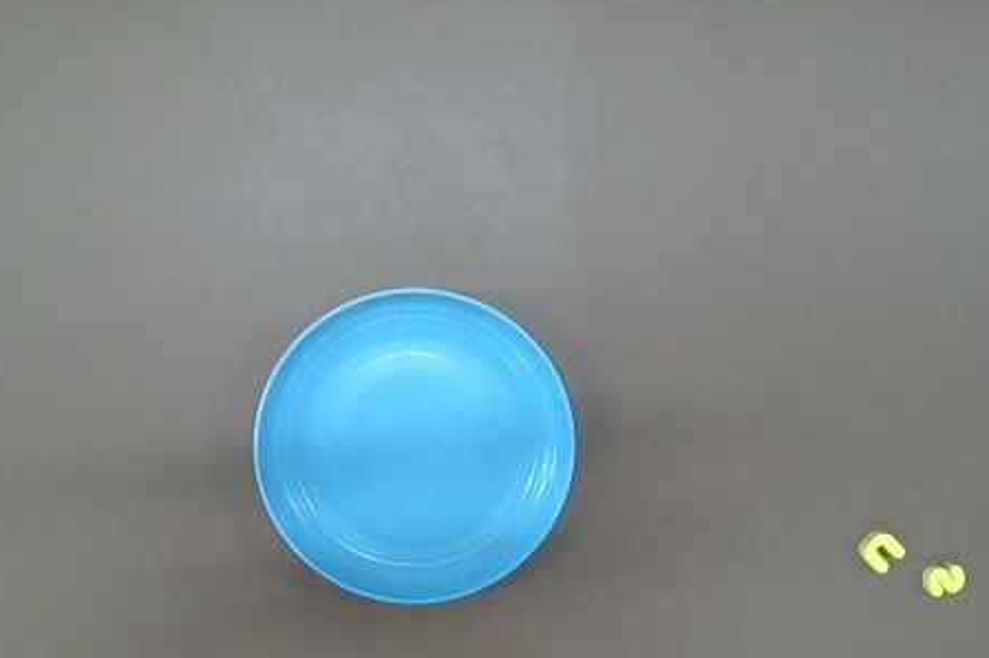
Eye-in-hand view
Does the blue plate at pixel <413, 427> stretch wider than 36 cm? True or false? Answer: False.
Give the depth of the blue plate at pixel <413, 427> relative to the camera. Give it in centimeters. Leave out the unit. Answer: 54.2
